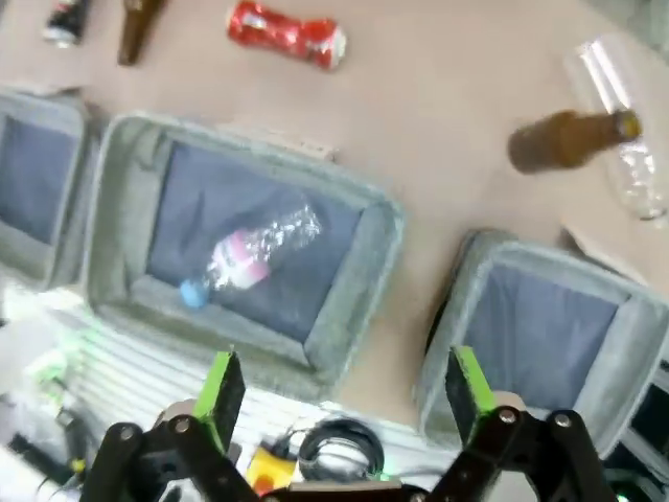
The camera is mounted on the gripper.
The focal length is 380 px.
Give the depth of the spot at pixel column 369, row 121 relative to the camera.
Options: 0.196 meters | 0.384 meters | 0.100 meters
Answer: 0.384 meters
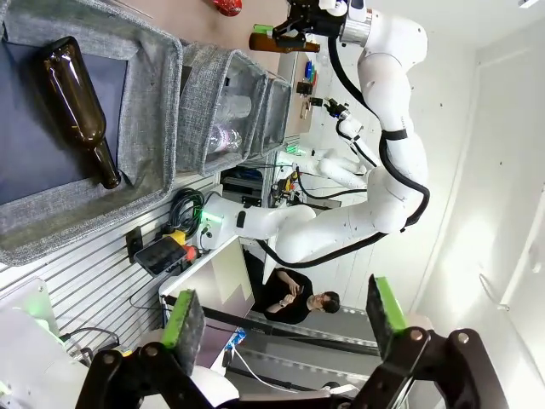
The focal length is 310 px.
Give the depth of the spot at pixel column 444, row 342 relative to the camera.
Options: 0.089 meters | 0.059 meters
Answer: 0.089 meters
